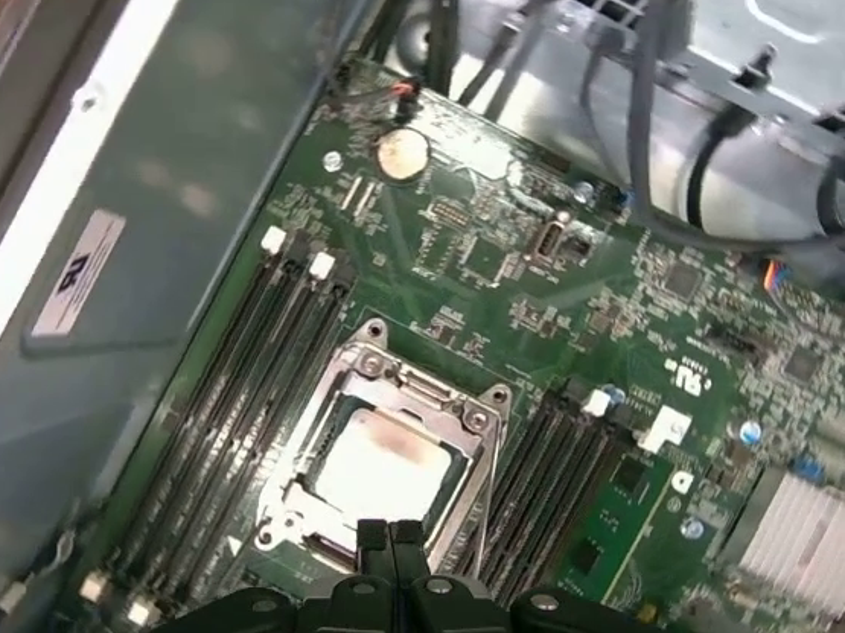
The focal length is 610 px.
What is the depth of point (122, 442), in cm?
23.5
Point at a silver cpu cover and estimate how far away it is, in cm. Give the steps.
Pixel: (390, 440)
Edges: (332, 564), (432, 375)
Apparent size = sqrt((432 - 332)**2 + (564 - 375)**2) = 214 px
Real size ~ 8.3 cm
Depth = focal length * real size / apparent size = 610 * 8.3 / 214 = 23.7 cm
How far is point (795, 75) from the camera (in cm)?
15.9
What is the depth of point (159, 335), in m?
0.206
